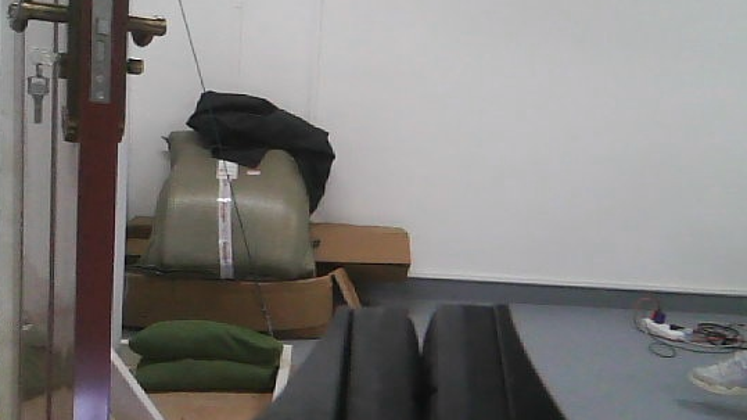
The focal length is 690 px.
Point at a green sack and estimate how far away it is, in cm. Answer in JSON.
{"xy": [171, 340], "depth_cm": 213.1}
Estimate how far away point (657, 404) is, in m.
2.375
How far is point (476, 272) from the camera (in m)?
3.296
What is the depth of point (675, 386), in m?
2.539
